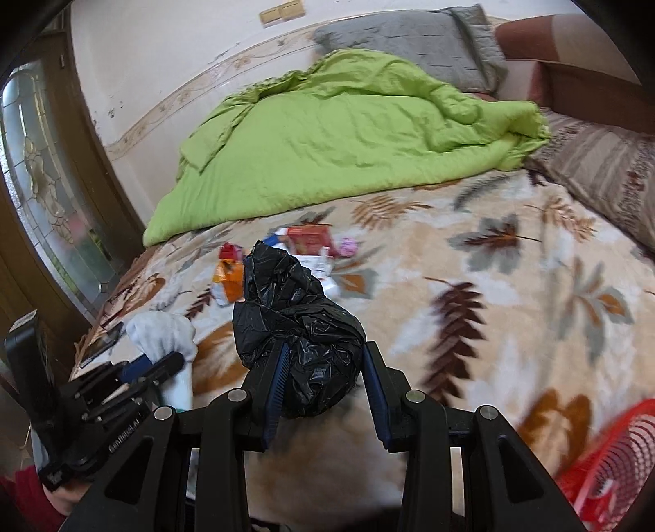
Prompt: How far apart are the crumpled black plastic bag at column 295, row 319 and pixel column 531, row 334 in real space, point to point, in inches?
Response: 8.9 inches.

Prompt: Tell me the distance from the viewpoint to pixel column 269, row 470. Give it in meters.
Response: 0.174 meters.

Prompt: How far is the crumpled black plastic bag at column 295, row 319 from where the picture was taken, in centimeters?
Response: 12.8 centimeters.

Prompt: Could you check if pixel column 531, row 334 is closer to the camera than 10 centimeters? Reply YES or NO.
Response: NO.

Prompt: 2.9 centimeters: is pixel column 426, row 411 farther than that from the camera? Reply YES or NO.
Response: YES.

